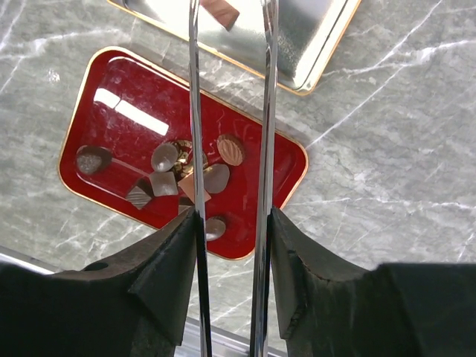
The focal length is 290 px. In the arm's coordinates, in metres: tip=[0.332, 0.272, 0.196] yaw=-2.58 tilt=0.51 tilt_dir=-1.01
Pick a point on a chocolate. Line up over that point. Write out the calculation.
Chocolate: pixel (217, 174)
Where the gripper would land: (240, 134)
Error right in the image ≈ -0.025 m
Error up in the image ≈ -0.040 m
Image right, in the arm's axes = (cos(yaw), sin(yaw)) = (cos(-2.58), sin(-2.58)) = (-0.846, -0.533)
Image up, in the arm's axes = (-sin(yaw), cos(yaw)) = (0.533, -0.846)
Move = error right * image right + error up * image up = -0.025 * (-0.846, -0.533) + (-0.040) * (0.533, -0.846) = (0.000, 0.047) m
New position = tip + move = (0.332, 0.272) + (0.000, 0.047) = (0.332, 0.319) m
Distance to move = sqrt(0.000^2 + 0.047^2) = 0.047 m
Lined up before moving (within 0.02 m)? 0.047 >= 0.02, so no
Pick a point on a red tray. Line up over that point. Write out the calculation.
Red tray: pixel (116, 74)
Where the gripper would land: (240, 134)
Error right in the image ≈ -0.124 m
Error up in the image ≈ 0.062 m
Image right, in the arm's axes = (cos(yaw), sin(yaw)) = (cos(-2.58), sin(-2.58)) = (-0.846, -0.533)
Image up, in the arm's axes = (-sin(yaw), cos(yaw)) = (0.533, -0.846)
Move = error right * image right + error up * image up = -0.124 * (-0.846, -0.533) + 0.062 * (0.533, -0.846) = (0.138, 0.014) m
New position = tip + move = (0.332, 0.272) + (0.138, 0.014) = (0.470, 0.286) m
Distance to move = sqrt(0.138^2 + 0.014^2) = 0.139 m
Lined up before moving (within 0.02 m)? 0.139 >= 0.02, so no
